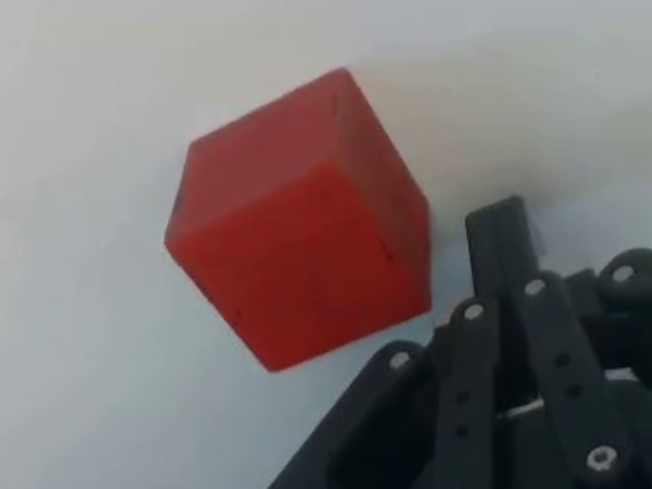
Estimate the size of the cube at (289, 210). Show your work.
Real span ~ 6.8 cm
Edge pixels: (242, 116), (355, 339)
Apparent span = sqrt((355 - 242)**2 + (339 - 116)**2) = 250 px
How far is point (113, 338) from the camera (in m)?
0.337
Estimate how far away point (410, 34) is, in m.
0.263
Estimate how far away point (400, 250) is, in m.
0.255
